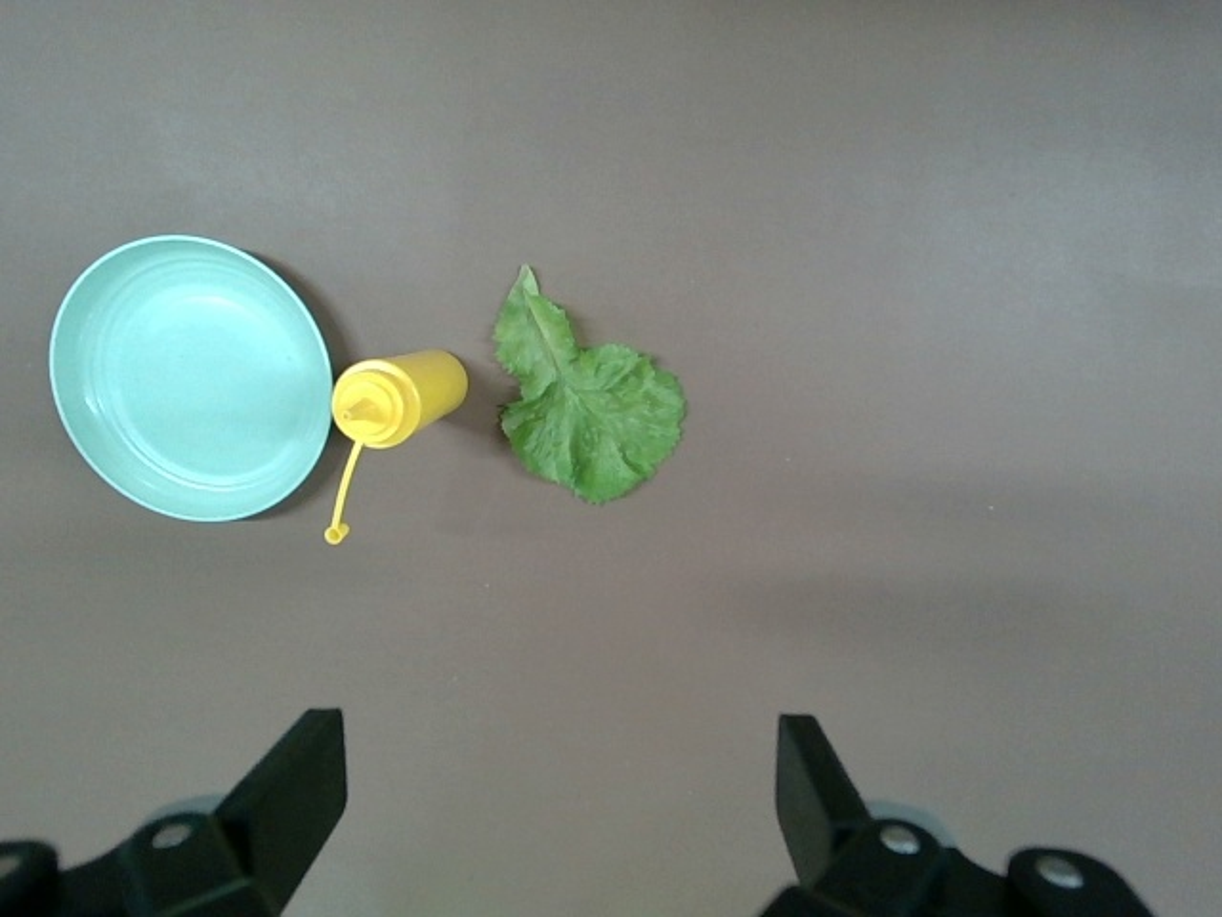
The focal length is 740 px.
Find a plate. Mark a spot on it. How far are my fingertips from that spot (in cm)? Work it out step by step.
Where the fingertips would meet: pixel (567, 730), depth ≈ 16.4 cm
Plate: pixel (188, 358), depth ≈ 52.5 cm
Ahead = object depth - fingertip depth = 52.5 - 16.4 = 36.1 cm
Right of the fingertips ≈ -29.5 cm
Down from the fingertips ≈ -13.4 cm
Straight-line distance = √(ahead² + right² + down²) = √(36.1² + (-29.5)² + (-13.4)²) = 48.5 cm
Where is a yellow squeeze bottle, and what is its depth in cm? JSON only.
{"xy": [384, 400], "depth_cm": 38.2}
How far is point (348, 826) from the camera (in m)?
0.611
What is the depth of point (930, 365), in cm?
51.9
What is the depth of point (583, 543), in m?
0.554
